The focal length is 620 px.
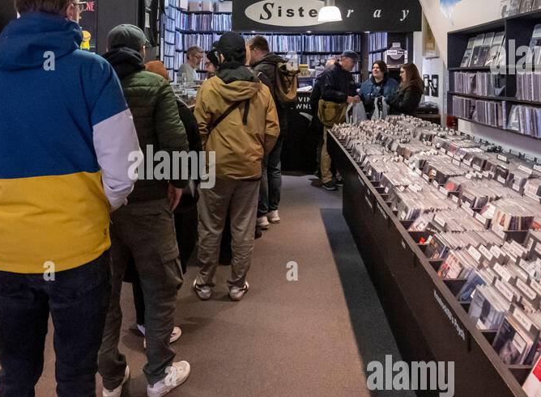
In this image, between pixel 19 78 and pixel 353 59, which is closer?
pixel 19 78

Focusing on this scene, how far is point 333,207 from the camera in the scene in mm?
7505

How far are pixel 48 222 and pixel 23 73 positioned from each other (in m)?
0.44

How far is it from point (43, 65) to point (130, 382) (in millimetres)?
1881

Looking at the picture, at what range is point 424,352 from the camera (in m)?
2.97

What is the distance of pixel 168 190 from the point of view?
104 inches

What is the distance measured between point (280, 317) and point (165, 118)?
1908 mm

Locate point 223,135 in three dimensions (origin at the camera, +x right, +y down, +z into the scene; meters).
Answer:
(-0.31, -0.40, 3.95)

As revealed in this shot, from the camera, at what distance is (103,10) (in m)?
5.96

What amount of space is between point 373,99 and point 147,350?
22.8 feet

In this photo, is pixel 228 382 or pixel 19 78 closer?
pixel 19 78

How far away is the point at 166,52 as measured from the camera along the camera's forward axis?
32.5ft

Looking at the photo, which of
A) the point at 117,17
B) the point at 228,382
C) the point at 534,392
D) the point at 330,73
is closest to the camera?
the point at 534,392

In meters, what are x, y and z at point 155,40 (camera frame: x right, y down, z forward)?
(-1.36, -1.87, 7.25)

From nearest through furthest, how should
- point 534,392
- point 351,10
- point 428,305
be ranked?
point 534,392 → point 428,305 → point 351,10

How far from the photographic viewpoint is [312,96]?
9.06 meters

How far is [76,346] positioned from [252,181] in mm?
2419

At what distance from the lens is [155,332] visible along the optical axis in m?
2.85

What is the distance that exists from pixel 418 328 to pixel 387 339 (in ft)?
2.50

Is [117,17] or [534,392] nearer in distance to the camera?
[534,392]

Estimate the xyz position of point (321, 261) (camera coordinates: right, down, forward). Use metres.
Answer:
(0.41, 0.53, 5.31)

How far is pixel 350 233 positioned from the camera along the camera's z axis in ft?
20.7

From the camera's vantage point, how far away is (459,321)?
195cm
